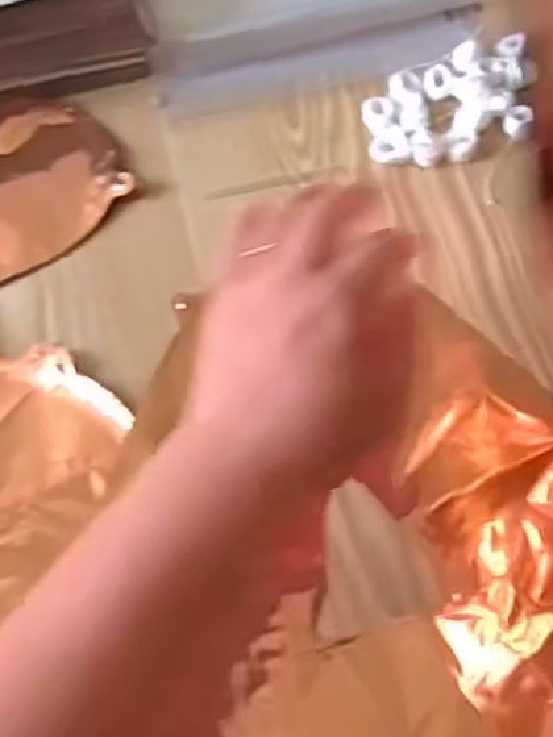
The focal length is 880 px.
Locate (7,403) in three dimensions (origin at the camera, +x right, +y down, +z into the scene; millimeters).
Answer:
(-132, 17, 450)

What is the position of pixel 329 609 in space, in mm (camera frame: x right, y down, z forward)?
(25, 109, 406)

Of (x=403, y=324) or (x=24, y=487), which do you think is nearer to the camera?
(x=403, y=324)

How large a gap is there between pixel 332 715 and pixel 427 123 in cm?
32.3

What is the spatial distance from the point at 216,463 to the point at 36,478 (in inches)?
6.43

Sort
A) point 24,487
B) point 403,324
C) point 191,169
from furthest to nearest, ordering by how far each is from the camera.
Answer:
point 191,169
point 24,487
point 403,324

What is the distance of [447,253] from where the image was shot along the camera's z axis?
48.3 cm

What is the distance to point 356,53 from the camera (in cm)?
55.1

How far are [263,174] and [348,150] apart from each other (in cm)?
5.3

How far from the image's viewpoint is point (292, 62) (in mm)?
550

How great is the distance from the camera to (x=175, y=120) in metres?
0.529

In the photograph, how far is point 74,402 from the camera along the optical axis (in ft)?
1.454

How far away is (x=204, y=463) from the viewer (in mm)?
305

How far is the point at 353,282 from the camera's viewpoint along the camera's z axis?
33.0 centimetres

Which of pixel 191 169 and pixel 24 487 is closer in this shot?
pixel 24 487

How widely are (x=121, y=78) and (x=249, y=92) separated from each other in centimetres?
7.8

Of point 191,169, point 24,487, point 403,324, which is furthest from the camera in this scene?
point 191,169

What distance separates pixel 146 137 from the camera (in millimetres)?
525

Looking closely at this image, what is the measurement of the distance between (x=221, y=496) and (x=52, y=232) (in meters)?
0.253

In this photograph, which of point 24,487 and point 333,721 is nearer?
point 333,721

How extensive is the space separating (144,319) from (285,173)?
0.123 metres

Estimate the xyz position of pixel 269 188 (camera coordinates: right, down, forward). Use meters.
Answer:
(-0.004, -0.105, 0.512)

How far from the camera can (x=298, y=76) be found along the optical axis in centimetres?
54.5
